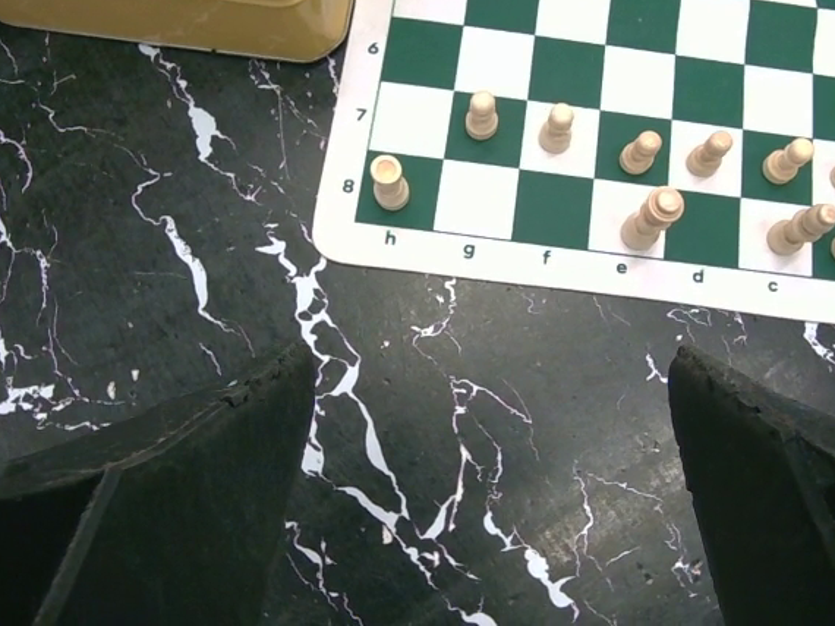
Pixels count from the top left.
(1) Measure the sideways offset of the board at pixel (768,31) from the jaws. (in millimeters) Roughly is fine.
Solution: Should be 144 mm to the right.
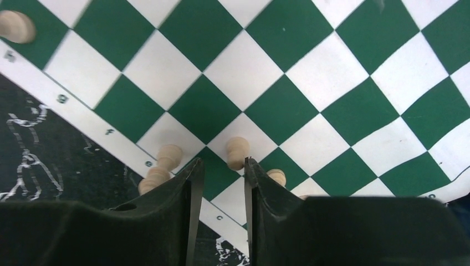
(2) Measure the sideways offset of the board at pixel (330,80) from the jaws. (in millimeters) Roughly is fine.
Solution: Should be 69 mm to the right.
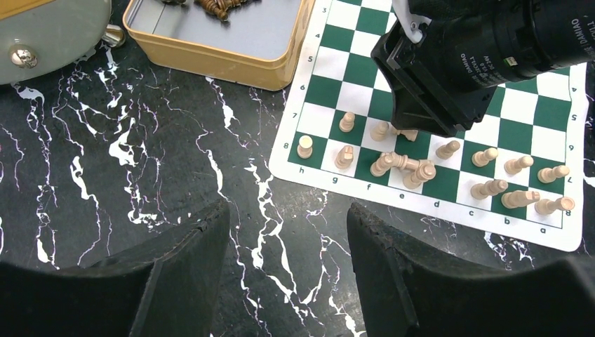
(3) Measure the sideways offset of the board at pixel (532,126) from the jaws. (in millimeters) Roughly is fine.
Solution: Should be 275 mm to the right.
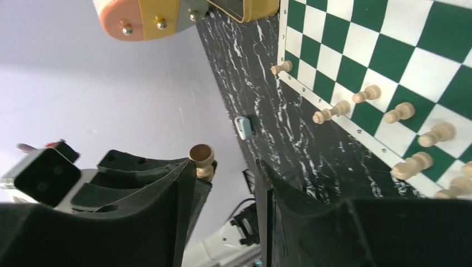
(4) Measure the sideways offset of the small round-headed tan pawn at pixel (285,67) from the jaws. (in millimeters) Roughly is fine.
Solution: Should be 88 mm to the right.
